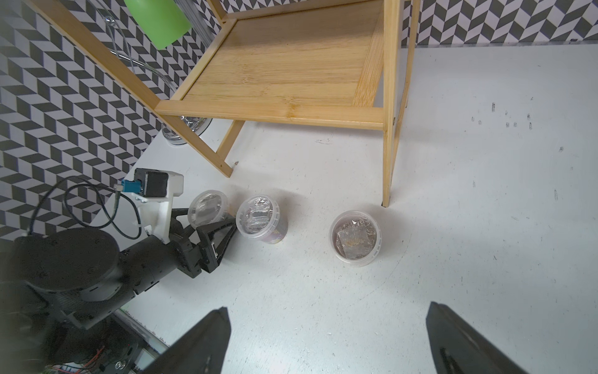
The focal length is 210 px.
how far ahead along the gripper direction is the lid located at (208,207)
0.239 m.
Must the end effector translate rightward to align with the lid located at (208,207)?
No.
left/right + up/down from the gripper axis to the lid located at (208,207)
Left by 0.181 m; down by 0.083 m.
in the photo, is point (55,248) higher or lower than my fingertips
Higher.
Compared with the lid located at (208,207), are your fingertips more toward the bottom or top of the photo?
Bottom.
